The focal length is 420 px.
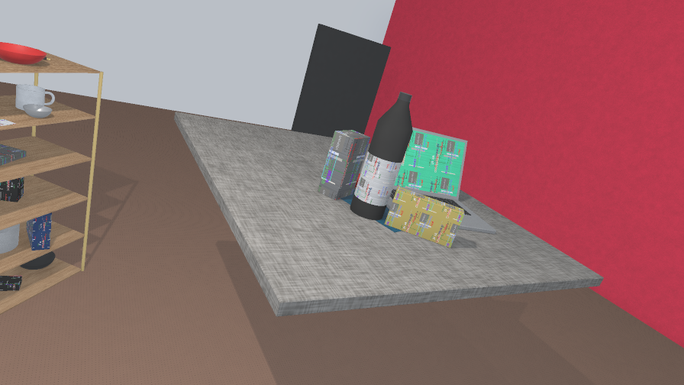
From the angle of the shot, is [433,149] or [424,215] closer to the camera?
[424,215]

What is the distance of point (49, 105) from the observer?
1.706 metres

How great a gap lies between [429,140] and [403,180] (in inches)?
6.27

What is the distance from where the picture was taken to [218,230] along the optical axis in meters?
2.722

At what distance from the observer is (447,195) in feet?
4.534

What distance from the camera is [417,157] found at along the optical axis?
4.372 feet

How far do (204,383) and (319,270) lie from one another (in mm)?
1149

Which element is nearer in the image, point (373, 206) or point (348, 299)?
point (348, 299)

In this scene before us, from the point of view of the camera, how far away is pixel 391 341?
7.114 feet

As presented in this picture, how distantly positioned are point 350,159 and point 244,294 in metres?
1.376

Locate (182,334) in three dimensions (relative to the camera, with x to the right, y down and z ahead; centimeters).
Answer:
(-68.3, 61.0, 180.1)

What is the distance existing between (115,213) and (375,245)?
218.6 cm

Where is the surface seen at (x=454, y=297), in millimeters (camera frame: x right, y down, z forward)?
(226, 211, 844)

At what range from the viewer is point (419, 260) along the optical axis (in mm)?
903

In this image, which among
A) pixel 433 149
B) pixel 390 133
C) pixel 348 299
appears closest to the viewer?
pixel 348 299

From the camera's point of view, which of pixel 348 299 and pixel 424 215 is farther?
pixel 424 215

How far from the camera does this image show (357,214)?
1.043 metres

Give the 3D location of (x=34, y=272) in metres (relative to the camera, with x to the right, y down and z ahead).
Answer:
(-1.379, 0.358, 1.884)

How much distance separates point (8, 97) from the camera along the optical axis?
165.8cm

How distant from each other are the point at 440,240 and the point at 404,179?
1.120 feet

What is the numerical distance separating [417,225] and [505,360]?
1697 millimetres

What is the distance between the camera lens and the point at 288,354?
187.7 cm

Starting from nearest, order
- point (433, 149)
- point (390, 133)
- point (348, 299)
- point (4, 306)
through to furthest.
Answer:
point (348, 299)
point (390, 133)
point (433, 149)
point (4, 306)
